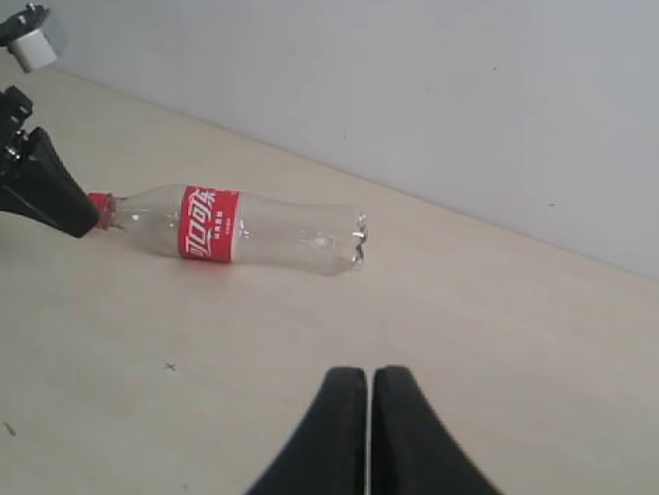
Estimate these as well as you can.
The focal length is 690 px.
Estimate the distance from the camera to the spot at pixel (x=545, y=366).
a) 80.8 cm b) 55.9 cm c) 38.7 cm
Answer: b
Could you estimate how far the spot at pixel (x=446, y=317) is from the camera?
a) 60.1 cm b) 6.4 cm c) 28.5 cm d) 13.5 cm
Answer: a
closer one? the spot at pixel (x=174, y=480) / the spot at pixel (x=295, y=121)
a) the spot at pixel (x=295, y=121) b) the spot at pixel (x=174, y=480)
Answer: b
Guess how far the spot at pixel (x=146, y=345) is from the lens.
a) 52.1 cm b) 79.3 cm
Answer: a
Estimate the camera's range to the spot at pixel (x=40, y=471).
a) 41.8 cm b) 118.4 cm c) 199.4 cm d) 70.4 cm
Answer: a
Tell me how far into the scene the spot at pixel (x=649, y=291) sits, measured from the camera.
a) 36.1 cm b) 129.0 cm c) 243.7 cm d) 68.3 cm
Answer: d
